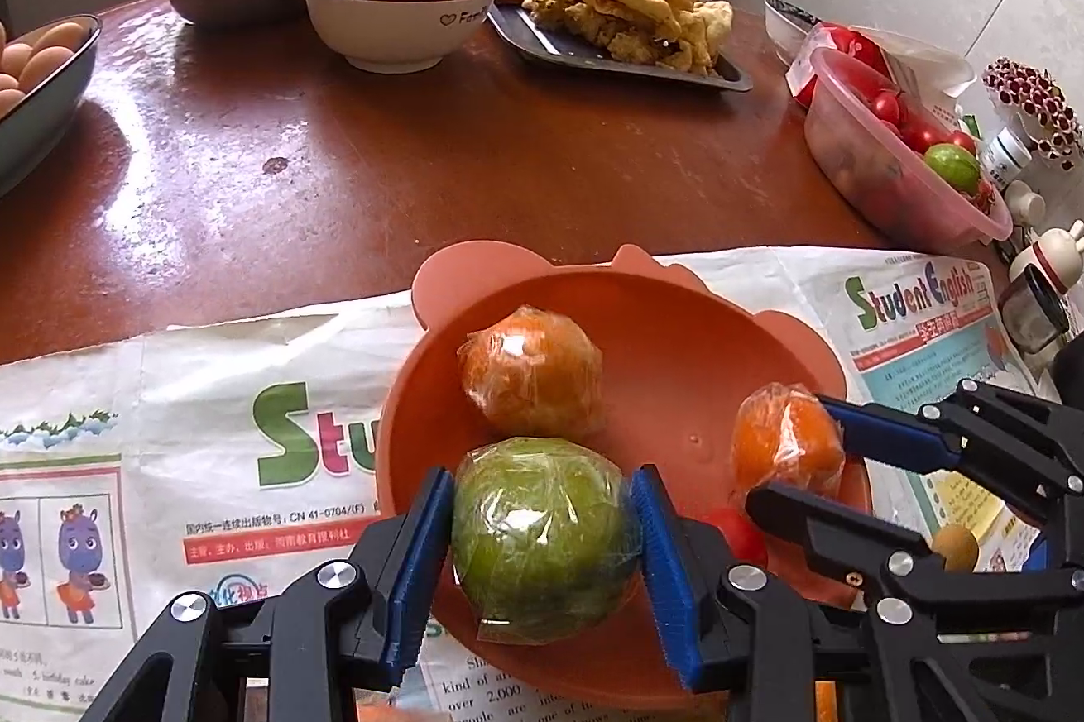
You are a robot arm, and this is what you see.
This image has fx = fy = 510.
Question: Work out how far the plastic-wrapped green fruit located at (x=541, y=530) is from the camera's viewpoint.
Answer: About 3.8 in

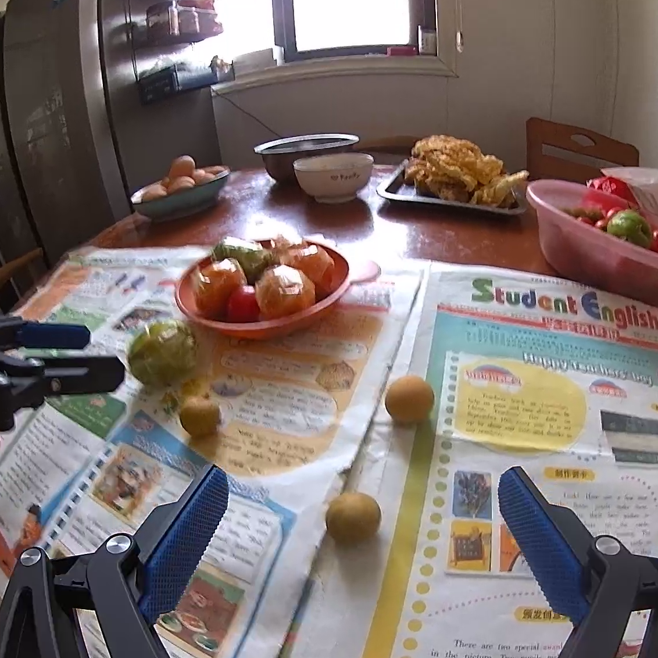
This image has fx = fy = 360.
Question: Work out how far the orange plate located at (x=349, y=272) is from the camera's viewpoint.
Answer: About 10.1 in

